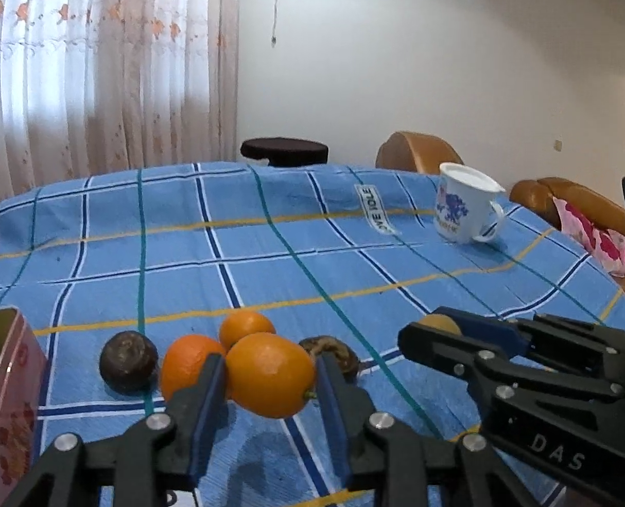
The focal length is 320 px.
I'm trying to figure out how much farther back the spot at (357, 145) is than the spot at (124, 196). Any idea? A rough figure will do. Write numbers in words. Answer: Two hundred nine centimetres.
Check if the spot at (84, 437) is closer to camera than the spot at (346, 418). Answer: No.
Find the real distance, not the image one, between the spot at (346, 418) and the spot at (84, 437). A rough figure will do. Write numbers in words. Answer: Fifteen centimetres.
